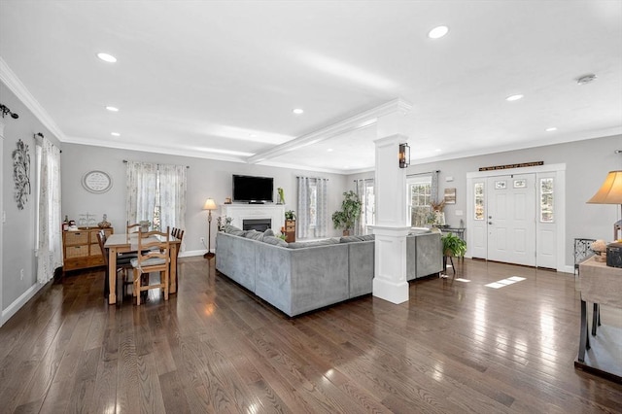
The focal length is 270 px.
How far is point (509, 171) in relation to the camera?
20.1 feet

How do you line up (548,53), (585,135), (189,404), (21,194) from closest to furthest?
1. (189,404)
2. (548,53)
3. (21,194)
4. (585,135)

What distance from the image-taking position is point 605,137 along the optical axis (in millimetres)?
4906

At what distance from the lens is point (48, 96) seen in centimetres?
353

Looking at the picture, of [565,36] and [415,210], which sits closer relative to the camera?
[565,36]

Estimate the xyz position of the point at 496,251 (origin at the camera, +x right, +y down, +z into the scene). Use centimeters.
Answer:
(432, 103, 638)

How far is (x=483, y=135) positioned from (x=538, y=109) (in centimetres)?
141

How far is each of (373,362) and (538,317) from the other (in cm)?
232

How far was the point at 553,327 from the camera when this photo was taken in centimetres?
291

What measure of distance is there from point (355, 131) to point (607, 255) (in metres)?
3.66

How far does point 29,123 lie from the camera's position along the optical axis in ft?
12.3

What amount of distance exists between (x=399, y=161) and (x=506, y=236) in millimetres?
4373

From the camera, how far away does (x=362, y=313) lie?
3301 millimetres

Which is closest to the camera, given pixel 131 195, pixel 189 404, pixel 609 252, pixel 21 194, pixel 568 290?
pixel 189 404

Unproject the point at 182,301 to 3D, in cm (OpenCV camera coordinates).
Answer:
(-172, 127, 366)

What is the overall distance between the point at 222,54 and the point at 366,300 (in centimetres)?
335

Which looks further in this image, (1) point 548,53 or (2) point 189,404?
(1) point 548,53

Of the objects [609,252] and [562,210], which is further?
[562,210]

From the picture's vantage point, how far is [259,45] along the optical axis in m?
2.37

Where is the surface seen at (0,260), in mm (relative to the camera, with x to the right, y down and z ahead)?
(-3258, 566, 2867)

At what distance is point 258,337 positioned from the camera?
268 cm

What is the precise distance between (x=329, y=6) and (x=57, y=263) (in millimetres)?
6031

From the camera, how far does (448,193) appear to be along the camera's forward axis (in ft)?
23.6
